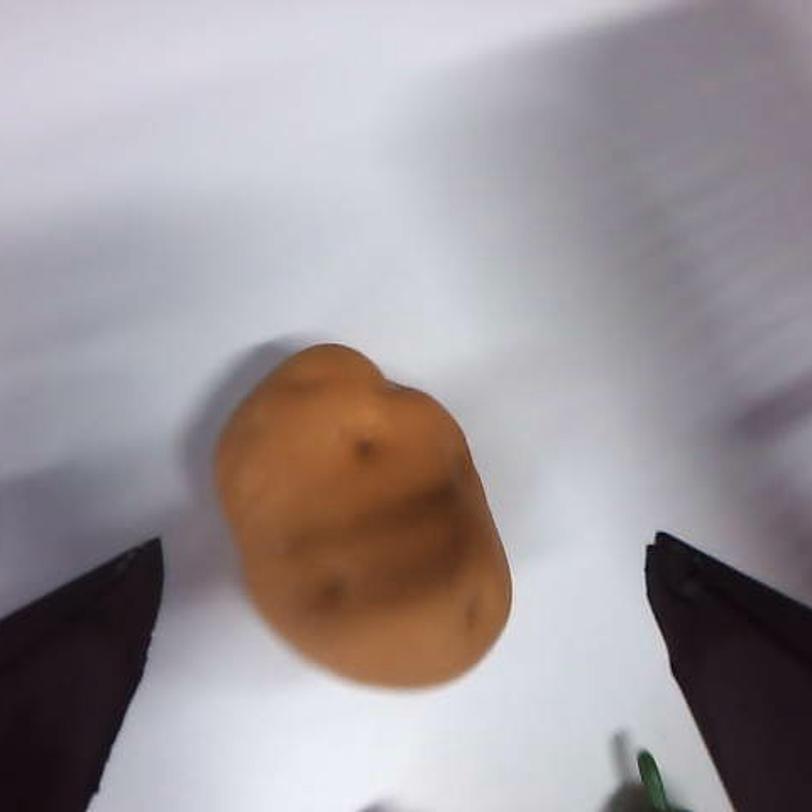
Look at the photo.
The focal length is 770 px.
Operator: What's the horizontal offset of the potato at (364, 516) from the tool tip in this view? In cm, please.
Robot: Just about 1.1 centimeters to the left.
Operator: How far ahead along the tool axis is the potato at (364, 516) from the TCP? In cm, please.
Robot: The potato at (364, 516): 5.4 centimeters.
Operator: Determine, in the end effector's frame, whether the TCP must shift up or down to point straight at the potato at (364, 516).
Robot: Move down.
